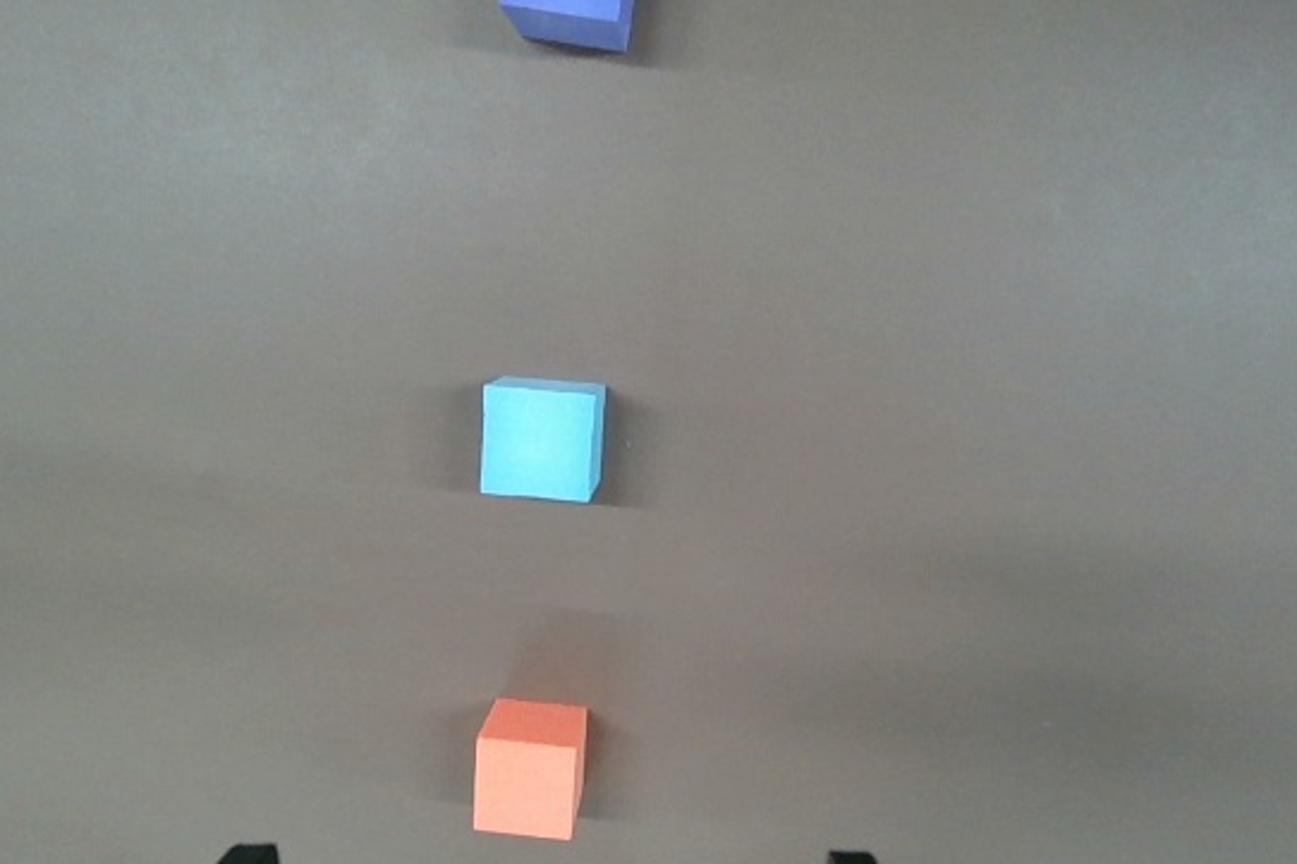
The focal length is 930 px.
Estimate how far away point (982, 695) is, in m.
0.588
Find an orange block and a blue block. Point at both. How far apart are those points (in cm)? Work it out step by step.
Orange block: pixel (530, 752), depth ≈ 55.6 cm
Blue block: pixel (539, 453), depth ≈ 50.3 cm
Gap across the image ≈ 17.5 cm
Depth gap = 55.6 - 50.3 = 5.3 cm
Total distance = sqrt(gap across the image^2 + depth gap^2) = sqrt(17.5^2 + 5.3^2) = 18.3 cm
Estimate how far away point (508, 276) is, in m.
0.539
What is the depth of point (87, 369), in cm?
56.9
